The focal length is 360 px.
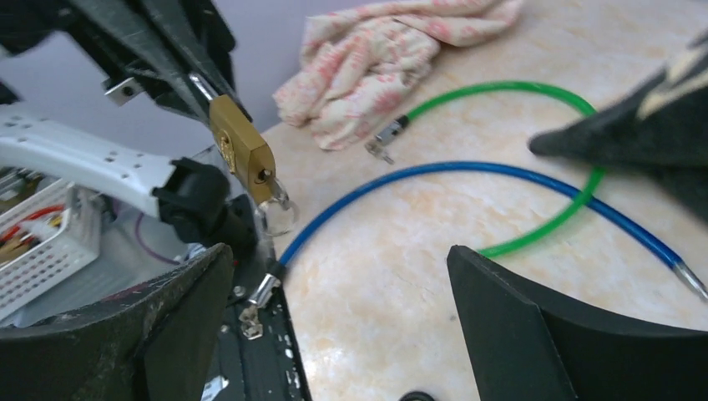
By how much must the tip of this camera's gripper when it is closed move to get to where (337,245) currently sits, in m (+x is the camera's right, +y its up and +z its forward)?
(-0.018, -0.035, 0.327)

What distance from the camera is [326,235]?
0.49 metres

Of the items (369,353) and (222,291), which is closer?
(222,291)

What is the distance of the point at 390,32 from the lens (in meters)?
0.59

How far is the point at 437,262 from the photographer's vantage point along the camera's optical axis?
40.7 cm

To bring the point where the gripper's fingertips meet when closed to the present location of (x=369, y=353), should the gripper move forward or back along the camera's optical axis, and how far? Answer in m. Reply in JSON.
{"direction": "forward", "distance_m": 0.223}

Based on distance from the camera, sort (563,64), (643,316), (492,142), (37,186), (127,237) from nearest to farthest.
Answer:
(643,316)
(492,142)
(563,64)
(127,237)
(37,186)

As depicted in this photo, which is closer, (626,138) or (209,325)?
(209,325)

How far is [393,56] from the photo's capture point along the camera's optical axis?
58.6 cm

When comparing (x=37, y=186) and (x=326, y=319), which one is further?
(x=37, y=186)

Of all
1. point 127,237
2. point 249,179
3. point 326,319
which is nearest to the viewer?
point 249,179

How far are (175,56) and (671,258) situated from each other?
409 mm

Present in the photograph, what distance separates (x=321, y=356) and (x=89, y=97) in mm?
602

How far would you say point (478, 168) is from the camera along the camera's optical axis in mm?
462

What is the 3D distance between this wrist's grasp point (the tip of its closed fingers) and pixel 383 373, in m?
0.26

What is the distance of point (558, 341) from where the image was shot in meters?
0.07

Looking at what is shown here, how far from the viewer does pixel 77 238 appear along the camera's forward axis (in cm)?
61.4

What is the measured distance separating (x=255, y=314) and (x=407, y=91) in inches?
16.21

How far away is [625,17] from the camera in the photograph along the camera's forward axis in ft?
1.79

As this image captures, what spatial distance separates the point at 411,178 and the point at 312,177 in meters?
0.17

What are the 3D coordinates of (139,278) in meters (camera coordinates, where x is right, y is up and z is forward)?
(-0.344, -0.121, 0.574)

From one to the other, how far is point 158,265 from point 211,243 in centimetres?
16.2

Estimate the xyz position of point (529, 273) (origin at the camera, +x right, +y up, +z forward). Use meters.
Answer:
(0.177, -0.071, 0.362)

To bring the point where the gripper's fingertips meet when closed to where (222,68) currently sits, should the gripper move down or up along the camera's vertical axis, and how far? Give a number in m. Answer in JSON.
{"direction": "up", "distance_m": 0.094}

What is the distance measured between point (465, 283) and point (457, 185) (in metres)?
0.35

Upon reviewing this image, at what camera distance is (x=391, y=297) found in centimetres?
40.2

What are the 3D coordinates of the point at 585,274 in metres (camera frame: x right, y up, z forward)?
(0.221, -0.068, 0.342)
